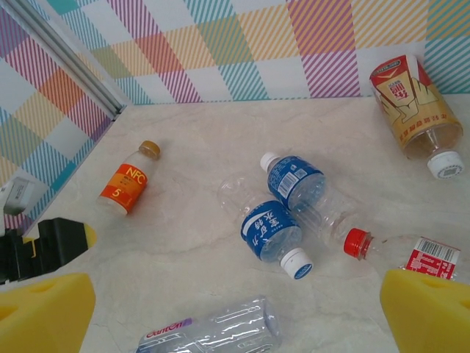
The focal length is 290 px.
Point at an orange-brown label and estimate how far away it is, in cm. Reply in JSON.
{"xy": [125, 187], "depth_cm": 51.0}
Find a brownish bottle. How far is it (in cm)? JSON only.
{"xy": [427, 129], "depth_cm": 32.6}
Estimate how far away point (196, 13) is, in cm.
49.2
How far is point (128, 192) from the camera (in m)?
0.514
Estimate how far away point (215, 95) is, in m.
0.645
